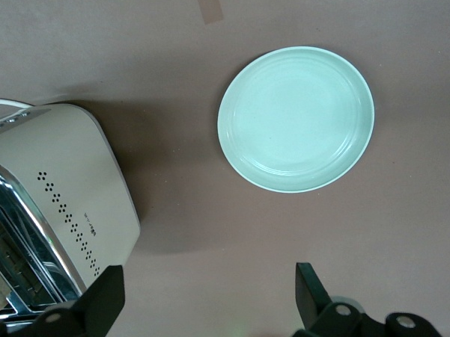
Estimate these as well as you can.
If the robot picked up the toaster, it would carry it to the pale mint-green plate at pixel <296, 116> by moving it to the right in the frame.
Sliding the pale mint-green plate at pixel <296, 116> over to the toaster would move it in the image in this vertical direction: down.
